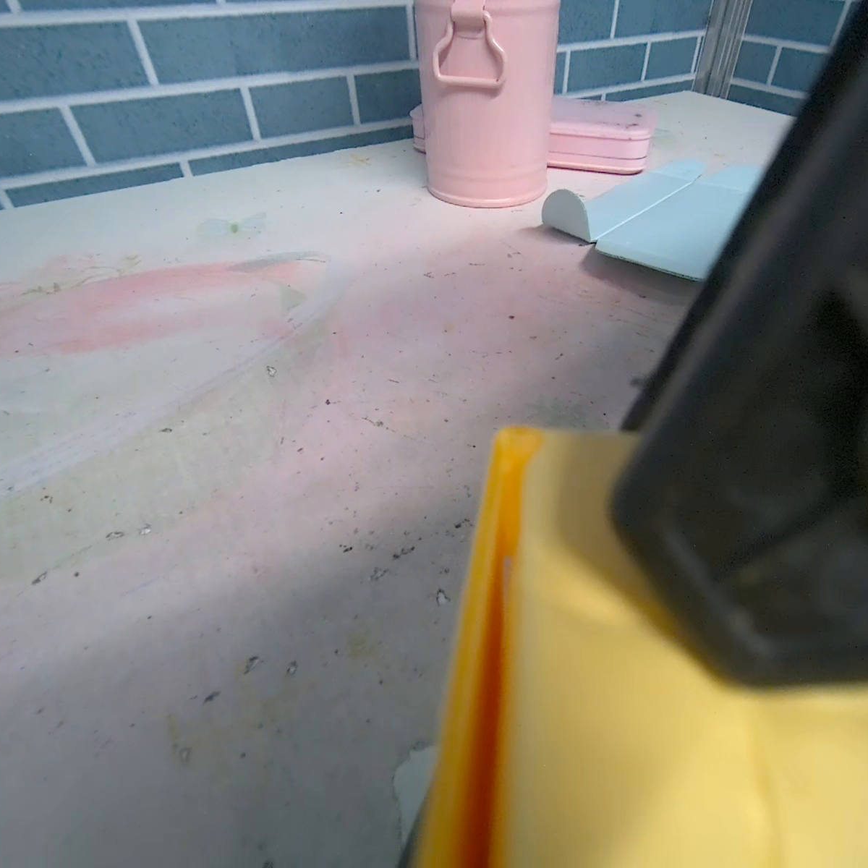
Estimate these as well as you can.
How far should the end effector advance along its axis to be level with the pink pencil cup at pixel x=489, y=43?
Around 11.7 inches forward.
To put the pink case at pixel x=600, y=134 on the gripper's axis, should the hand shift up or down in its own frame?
Shift up.
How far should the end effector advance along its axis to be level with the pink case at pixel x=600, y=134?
Around 15.4 inches forward.
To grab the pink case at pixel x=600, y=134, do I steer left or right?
Going by the photo, right.
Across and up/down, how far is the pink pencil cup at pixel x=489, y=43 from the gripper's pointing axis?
It's 0.1 inches right and 6.7 inches up.
